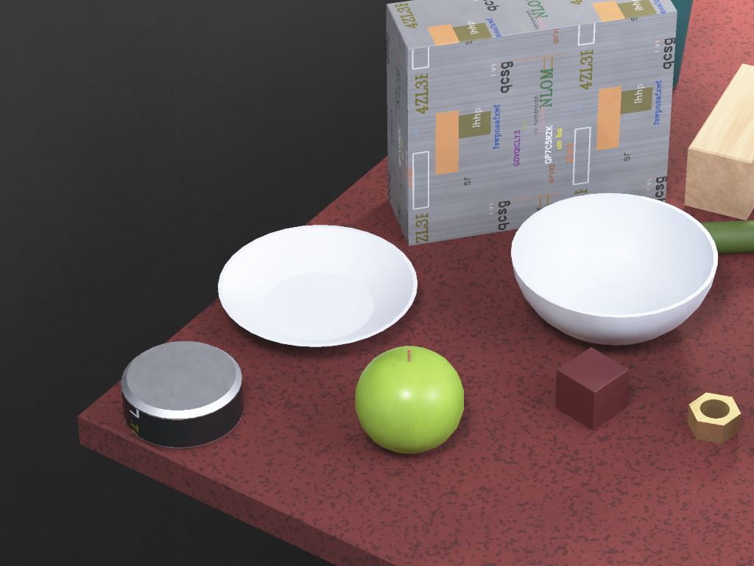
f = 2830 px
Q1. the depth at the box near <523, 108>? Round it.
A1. The box near <523, 108> has a depth from the camera of 7 ft.

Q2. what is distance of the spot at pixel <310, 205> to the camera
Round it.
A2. From the lens, the spot at pixel <310, 205> is about 9 ft away.

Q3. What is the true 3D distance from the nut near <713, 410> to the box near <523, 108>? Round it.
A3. The vector from the nut near <713, 410> to the box near <523, 108> has a length of 1 ft.

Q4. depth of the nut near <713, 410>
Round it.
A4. The range from the camera to the nut near <713, 410> is 7 ft.

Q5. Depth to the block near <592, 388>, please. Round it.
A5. From the lens, the block near <592, 388> is about 6 ft away.

